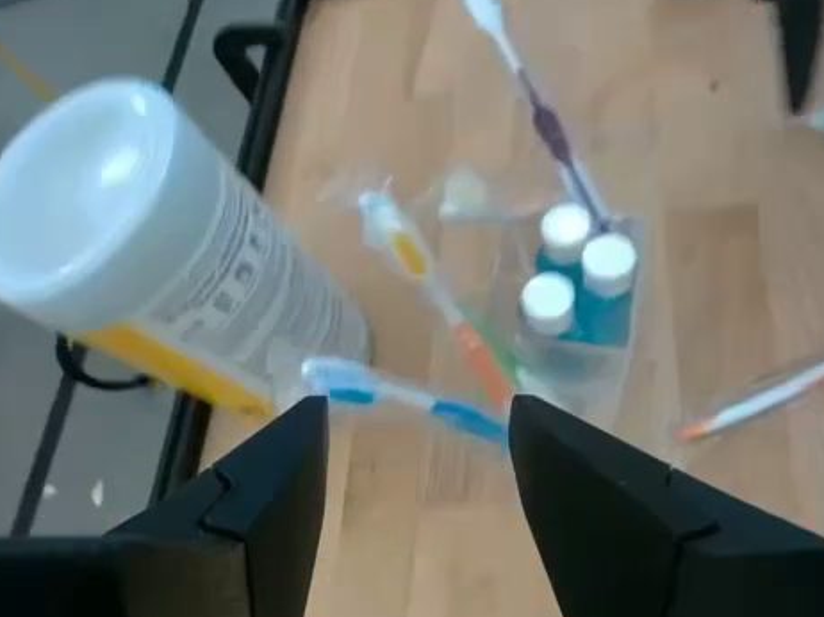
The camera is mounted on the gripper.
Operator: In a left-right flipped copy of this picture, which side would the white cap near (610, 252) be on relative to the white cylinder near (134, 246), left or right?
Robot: left
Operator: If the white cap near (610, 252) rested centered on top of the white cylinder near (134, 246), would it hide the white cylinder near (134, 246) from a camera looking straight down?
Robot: no
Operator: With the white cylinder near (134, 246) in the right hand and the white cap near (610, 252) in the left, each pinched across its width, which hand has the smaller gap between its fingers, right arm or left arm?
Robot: left arm
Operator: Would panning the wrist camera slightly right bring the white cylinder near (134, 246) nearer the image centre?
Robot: no
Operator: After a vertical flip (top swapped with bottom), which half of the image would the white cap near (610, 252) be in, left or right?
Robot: right
